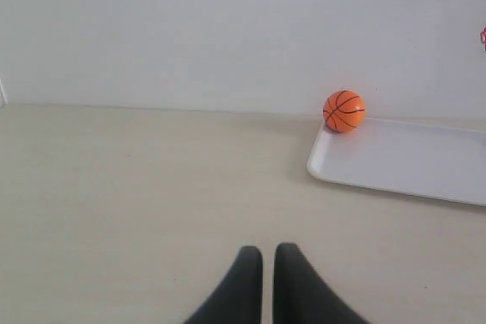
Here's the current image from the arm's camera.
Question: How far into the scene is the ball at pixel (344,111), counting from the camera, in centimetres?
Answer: 59.6 cm

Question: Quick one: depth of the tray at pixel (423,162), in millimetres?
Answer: 552 mm

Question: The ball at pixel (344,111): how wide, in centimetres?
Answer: 5.9 cm

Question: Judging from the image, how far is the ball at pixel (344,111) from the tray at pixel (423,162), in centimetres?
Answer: 12.8 cm

